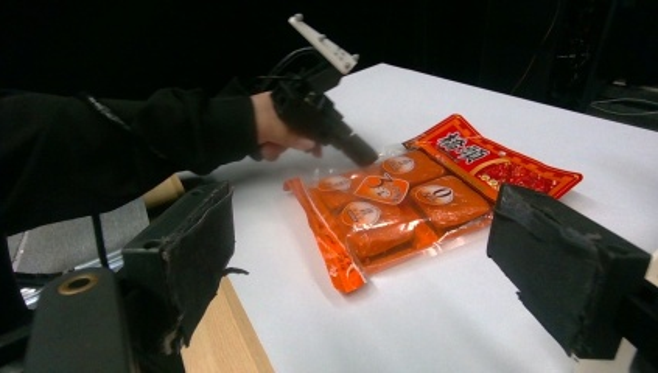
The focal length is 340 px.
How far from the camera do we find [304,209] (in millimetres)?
361

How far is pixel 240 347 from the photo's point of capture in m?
0.28

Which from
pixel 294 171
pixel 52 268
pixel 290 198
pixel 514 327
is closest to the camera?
pixel 514 327

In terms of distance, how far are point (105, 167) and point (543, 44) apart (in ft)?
5.24

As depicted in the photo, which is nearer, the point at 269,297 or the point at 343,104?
the point at 269,297

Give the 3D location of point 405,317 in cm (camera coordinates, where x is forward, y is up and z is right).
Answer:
(25.4, -9.9, 5.7)

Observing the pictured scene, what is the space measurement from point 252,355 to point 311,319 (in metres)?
0.06

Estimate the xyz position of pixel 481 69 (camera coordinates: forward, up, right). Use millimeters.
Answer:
(1517, 529, 685)

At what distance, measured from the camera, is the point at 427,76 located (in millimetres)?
655

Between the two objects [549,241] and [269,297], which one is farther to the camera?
[269,297]

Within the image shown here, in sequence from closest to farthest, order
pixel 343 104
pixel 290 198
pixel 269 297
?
pixel 269 297 → pixel 290 198 → pixel 343 104

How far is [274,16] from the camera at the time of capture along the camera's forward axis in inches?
47.90

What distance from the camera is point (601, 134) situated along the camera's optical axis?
0.41 meters

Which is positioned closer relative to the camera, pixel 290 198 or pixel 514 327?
pixel 514 327

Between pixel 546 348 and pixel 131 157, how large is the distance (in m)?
0.40

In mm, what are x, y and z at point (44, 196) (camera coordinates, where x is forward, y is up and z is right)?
(330, -10, -281)

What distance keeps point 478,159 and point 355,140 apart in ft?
0.45

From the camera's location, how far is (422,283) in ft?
0.91

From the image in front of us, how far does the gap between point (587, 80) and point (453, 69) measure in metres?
0.55

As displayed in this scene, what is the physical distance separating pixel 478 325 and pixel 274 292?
0.16 m

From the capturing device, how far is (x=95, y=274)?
0.06 metres

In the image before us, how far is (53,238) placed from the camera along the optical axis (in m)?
1.43

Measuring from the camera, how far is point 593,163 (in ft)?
1.21
